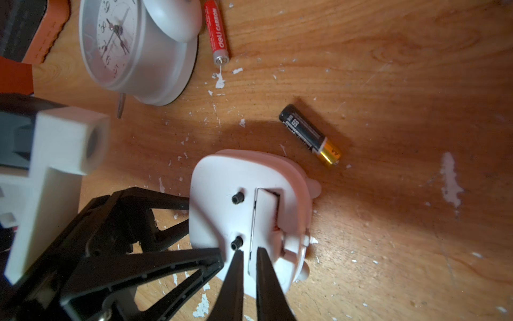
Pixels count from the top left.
How far should the end effector advance along its axis to be level with the alarm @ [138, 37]?
9.9 cm.
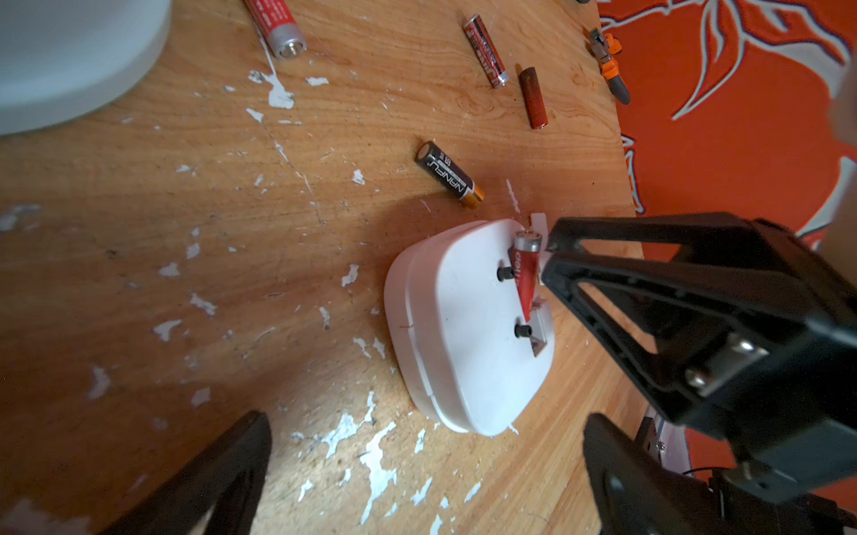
How far should the end effector advance along its axis to be level with the black-and-gold AA battery @ [433, 160]?
10.8 cm.
